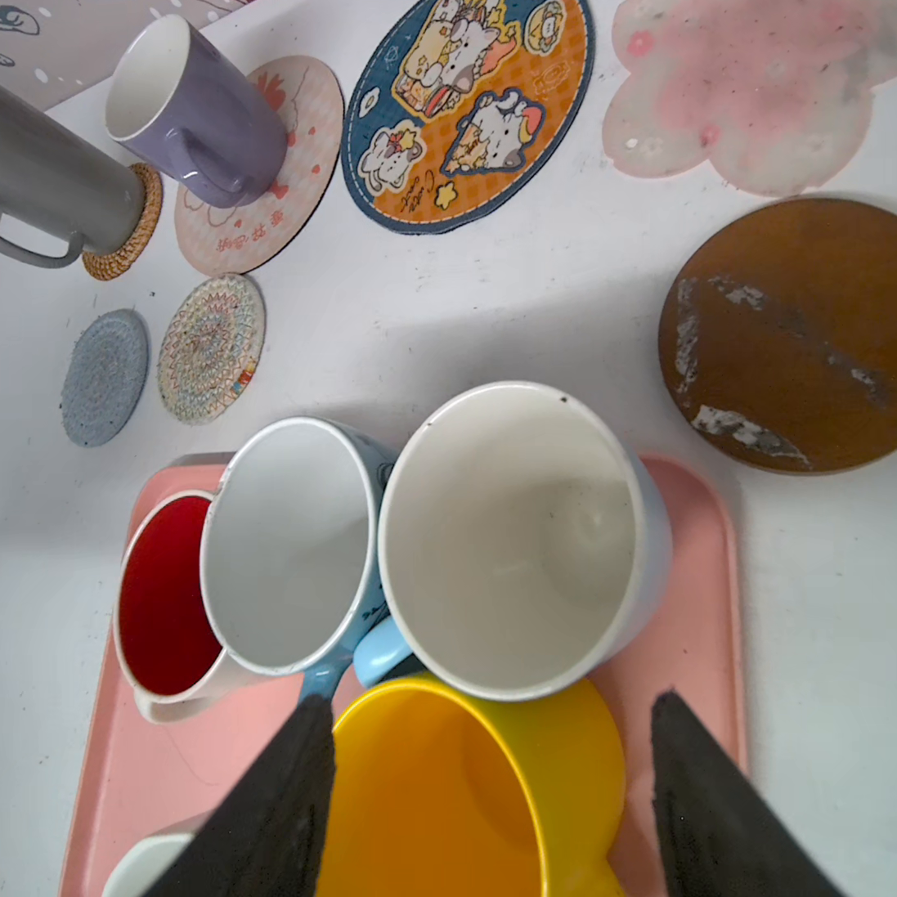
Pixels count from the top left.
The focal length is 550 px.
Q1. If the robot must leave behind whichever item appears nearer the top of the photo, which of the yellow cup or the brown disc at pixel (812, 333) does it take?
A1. The yellow cup.

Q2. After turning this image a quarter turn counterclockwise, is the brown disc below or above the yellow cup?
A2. Above.

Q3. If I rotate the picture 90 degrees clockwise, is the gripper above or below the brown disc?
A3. Above.

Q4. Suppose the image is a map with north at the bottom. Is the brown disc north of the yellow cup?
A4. No.

